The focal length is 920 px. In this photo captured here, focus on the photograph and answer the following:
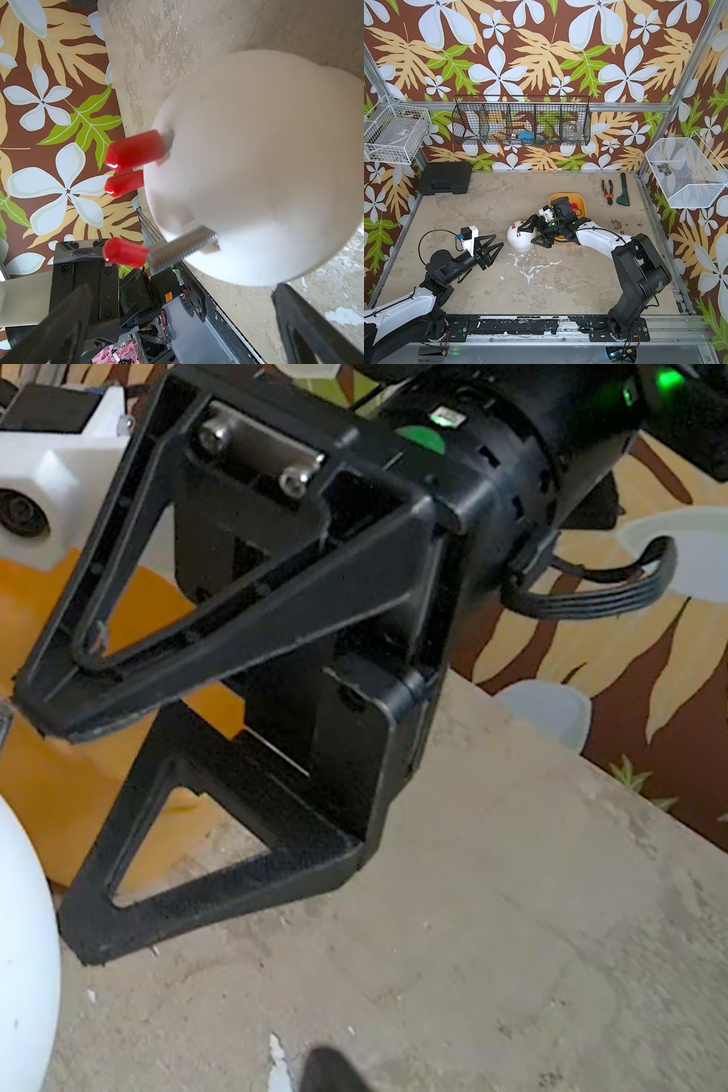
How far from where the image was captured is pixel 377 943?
17.64 inches

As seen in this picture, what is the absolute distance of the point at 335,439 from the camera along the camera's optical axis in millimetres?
184

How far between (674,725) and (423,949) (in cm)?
39.0

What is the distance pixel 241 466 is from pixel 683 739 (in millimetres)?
647

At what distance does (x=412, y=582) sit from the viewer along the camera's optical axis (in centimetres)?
18.3

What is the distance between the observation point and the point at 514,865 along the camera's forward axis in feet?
1.865

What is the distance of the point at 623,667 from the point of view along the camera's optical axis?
2.591ft

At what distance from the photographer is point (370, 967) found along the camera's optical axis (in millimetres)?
432

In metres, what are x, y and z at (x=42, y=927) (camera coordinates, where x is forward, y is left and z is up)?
(0.200, 0.070, -0.042)

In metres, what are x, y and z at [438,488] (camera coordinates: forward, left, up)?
(0.195, -0.013, 0.045)

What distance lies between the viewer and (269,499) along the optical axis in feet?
0.614

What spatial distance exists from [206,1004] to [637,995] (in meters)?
0.247

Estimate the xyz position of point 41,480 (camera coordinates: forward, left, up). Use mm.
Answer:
(239, 86, 63)

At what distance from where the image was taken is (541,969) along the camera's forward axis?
0.504 meters

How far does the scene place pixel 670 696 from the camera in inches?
30.92
